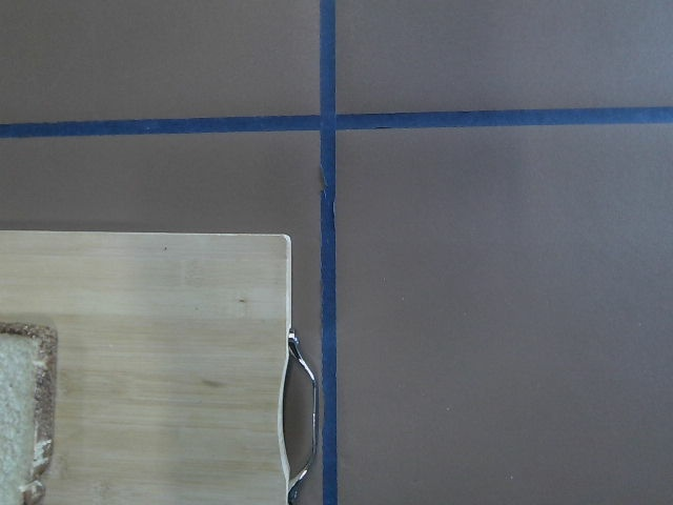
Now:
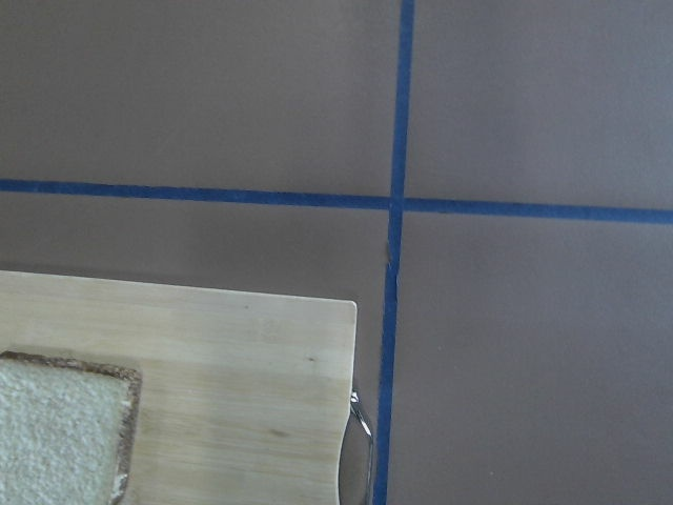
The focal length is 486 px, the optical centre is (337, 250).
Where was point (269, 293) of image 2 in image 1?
[193, 232]
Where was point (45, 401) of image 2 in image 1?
out of view
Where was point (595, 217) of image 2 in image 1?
[549, 121]
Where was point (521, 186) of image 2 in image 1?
[465, 92]
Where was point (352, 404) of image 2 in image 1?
[291, 346]
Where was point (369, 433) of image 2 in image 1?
[312, 376]
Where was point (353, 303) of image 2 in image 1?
[285, 236]
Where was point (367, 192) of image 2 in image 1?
[294, 110]
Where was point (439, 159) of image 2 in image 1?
[372, 67]
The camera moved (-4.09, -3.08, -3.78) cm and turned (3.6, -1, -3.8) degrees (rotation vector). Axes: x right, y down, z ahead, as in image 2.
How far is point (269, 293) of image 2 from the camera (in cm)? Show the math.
In image 1: (193, 232)
Lens distortion: small
With the camera's turn undone = (193, 232) rotated by (-3.6, 1, 3.8) degrees = (203, 253)
Disparity in x = 203 − 269 = -66 px
Pixels from centre = 203 − 337 = -134 px
Depth = (focal length × move right − pixels from centre × move ahead) / disparity = (486 × (-4.09) − (-134) × (-3.78)) / (-66) = (-1987.74 − 506.52) / (-66) = -2494.26 / (-66) = 37.8 cm
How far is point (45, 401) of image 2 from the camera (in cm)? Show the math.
In image 1: out of view, so can't triangulate
Depth by eye ≈ 37.4 cm
